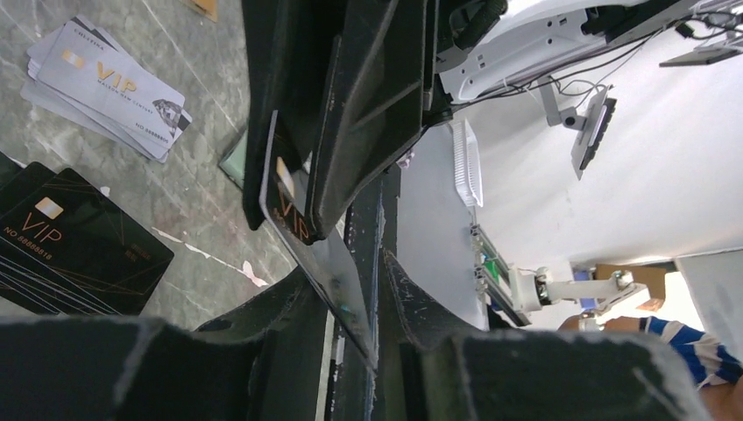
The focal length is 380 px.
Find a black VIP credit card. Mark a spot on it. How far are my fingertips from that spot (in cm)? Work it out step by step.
Where the fingertips would meet: pixel (355, 257), depth ≈ 14.9 cm
Black VIP credit card: pixel (102, 256), depth ≈ 23.1 cm
Forward = object depth − fingertip depth = 23.1 − 14.9 = 8.2 cm
Right of the fingertips ≈ -16.0 cm
Down from the fingertips ≈ 0.9 cm
Distance = √(forward² + right² + down²) = √(8.2² + (-16.0)² + 0.9²) = 18.0 cm
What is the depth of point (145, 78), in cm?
28.5
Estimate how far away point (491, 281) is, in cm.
95.1
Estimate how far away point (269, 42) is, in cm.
12.3
